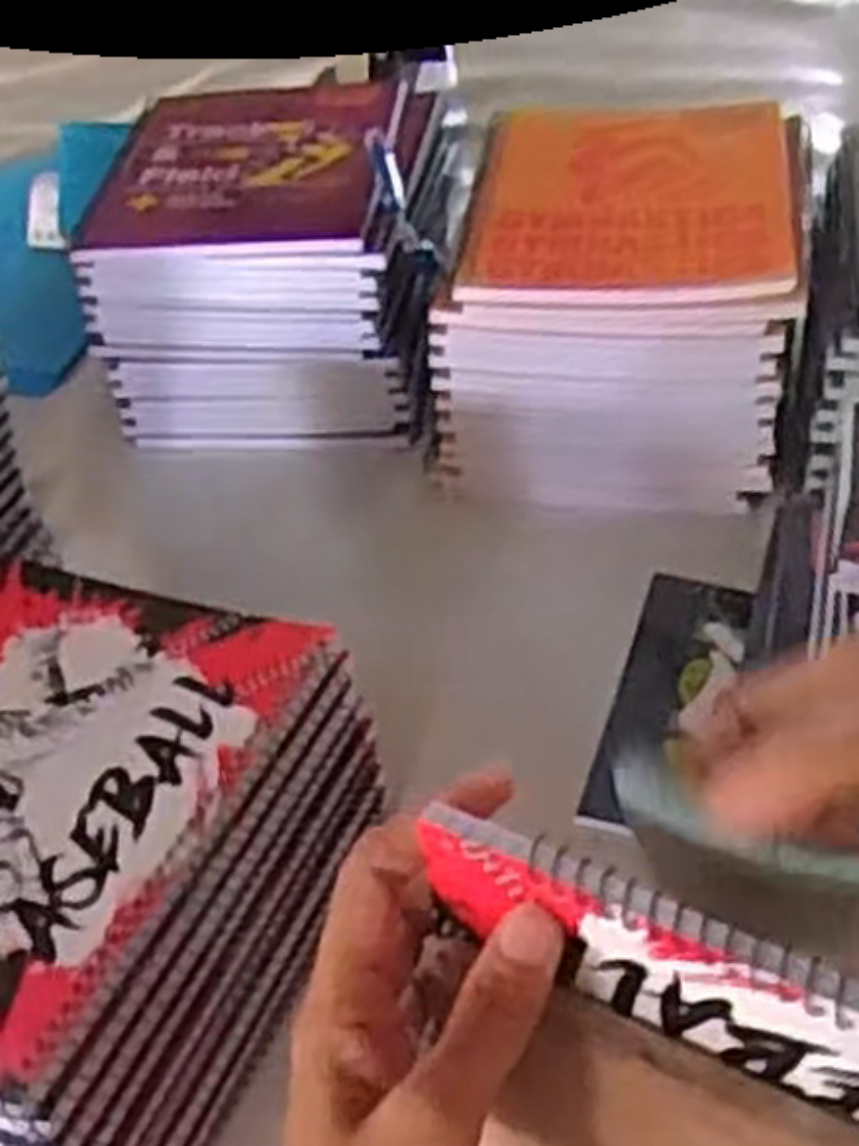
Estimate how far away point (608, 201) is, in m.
0.696
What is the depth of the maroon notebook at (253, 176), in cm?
78.7
